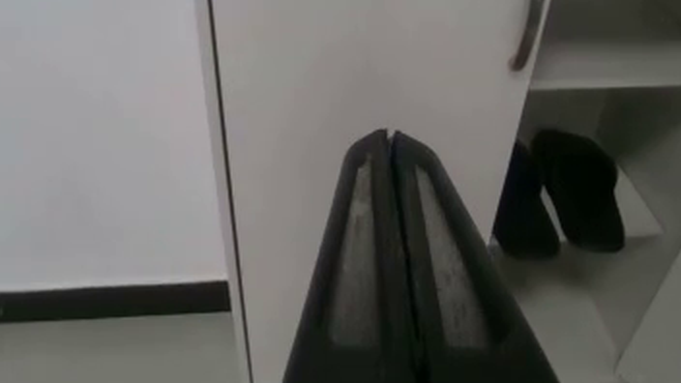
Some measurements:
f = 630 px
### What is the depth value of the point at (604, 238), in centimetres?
approx. 75.0 centimetres

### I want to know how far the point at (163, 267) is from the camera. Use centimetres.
approx. 103.5 centimetres

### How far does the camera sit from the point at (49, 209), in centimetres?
approx. 93.2 centimetres

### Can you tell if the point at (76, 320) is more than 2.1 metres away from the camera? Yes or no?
no

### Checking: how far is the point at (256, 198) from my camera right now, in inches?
approx. 22.9 inches

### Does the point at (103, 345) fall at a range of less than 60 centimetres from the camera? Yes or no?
no

